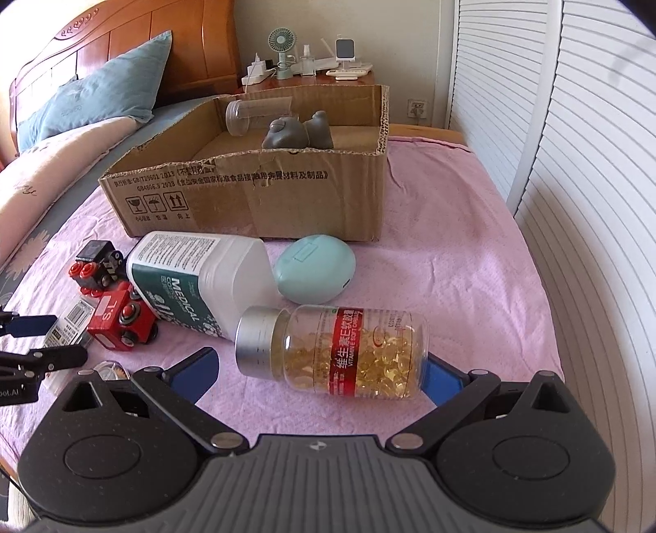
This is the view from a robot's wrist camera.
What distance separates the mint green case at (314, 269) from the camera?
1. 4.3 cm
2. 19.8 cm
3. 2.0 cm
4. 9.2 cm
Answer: 2
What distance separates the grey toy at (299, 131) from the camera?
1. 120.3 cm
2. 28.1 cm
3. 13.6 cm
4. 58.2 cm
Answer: 2
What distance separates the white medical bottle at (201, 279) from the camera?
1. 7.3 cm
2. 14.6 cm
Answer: 2
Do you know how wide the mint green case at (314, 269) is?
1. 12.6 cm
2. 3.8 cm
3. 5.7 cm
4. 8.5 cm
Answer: 3
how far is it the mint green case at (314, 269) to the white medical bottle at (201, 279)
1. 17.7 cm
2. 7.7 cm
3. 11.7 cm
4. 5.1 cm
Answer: 2
